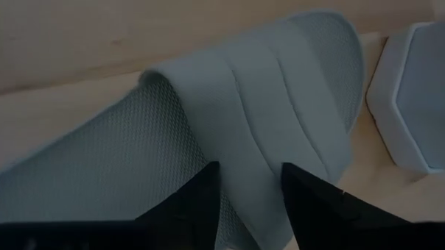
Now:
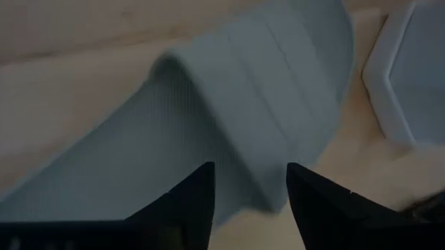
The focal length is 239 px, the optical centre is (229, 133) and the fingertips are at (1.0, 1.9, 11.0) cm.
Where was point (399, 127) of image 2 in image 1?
[411, 153]
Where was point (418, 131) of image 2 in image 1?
[432, 157]
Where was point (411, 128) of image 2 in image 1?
[424, 154]
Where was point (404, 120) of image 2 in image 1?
[416, 145]
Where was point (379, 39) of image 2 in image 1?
[381, 62]
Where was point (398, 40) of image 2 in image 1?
[402, 63]
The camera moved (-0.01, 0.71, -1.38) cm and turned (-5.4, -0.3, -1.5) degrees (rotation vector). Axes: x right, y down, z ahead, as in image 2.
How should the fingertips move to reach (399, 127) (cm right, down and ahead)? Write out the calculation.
Same point in image 1: (411, 153)
Lens distortion: small
With the camera's turn undone = (411, 153) rotated by (5.4, 0.3, 1.5) degrees = (412, 135)
Disparity in x = 412 - 399 = 13 px
Pixels from centre = 412 - 229 = 183 px
Depth = (focal length * move right - pixels from centre * move ahead) / disparity = (239 * (-0.01) - 183 * (-1.38)) / 13 = (-2.39 - (-252.54)) / 13 = 250.15 / 13 = 19.2 cm
Right of the camera ≈ 13.9 cm
Down from the camera ≈ -0.5 cm
From the fingertips = (right, down, depth) - fingertips = (13.9, -0.5, 19.2) - (1.0, 1.9, 11.0) = (12.9, -2.4, 8.2) cm
Would closing now pinch that exact spot? no
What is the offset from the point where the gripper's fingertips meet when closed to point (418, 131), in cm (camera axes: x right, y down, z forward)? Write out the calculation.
Same point in image 1: (432, 157)
Lens distortion: small
With the camera's turn undone = (432, 157) rotated by (5.4, 0.3, 1.5) degrees = (433, 140)
Disparity in x = 433 - 418 = 15 px
Pixels from centre = 433 - 229 = 204 px
Depth = (focal length * move right - pixels from centre * move ahead) / disparity = (239 * (-0.01) - 204 * (-1.38)) / 15 = (-2.39 - (-281.52)) / 15 = 279.13 / 15 = 18.6 cm
Right of the camera ≈ 14.9 cm
Down from the camera ≈ -0.2 cm
From the fingertips = (right, down, depth) - fingertips = (14.9, -0.2, 18.6) - (1.0, 1.9, 11.0) = (13.9, -2.1, 7.6) cm
Would closing now pinch that exact spot? no
